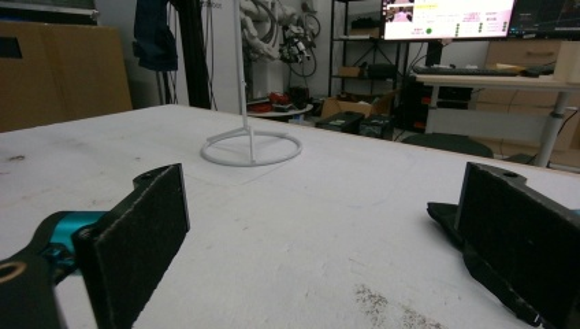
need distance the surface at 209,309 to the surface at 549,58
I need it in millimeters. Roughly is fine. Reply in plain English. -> I get 2517 millimetres.
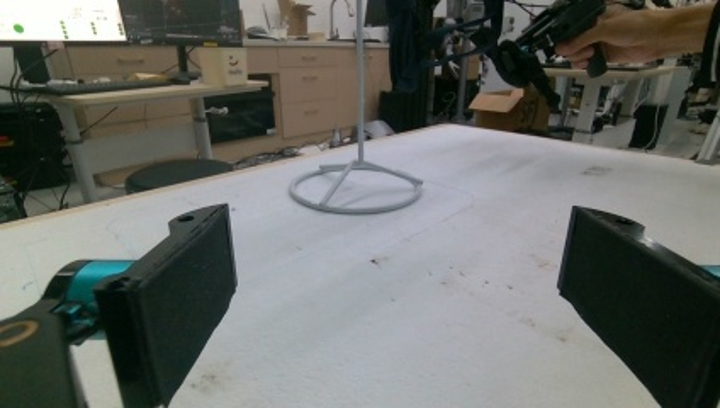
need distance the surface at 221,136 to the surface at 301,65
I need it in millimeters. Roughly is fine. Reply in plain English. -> I get 842 millimetres.
